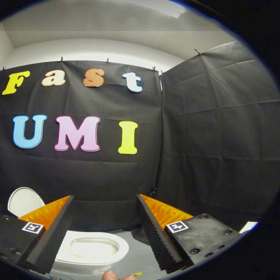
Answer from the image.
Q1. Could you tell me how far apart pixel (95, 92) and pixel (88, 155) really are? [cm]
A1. 64.1 centimeters.

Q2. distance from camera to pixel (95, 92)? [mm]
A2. 987 millimeters.

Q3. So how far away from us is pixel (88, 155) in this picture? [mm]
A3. 915 millimeters.

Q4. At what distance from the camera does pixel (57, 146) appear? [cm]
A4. 81.7 centimeters.

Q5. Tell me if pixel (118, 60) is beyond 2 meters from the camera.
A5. No.

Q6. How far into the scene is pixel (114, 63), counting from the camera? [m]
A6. 1.098 meters.

